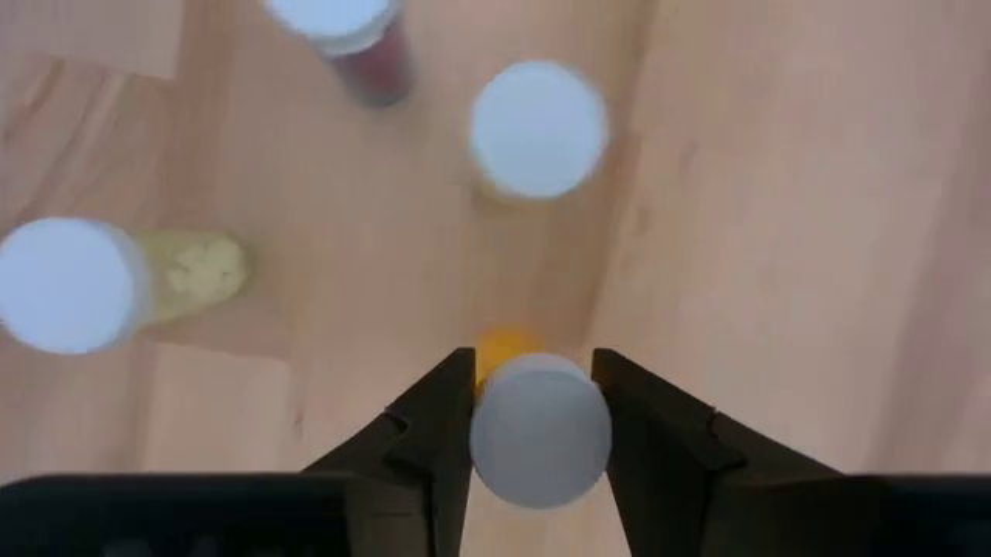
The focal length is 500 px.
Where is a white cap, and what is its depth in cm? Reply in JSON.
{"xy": [73, 268], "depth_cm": 9.5}
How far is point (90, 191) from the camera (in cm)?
15.1
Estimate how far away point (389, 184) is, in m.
0.16
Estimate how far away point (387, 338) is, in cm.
16.2
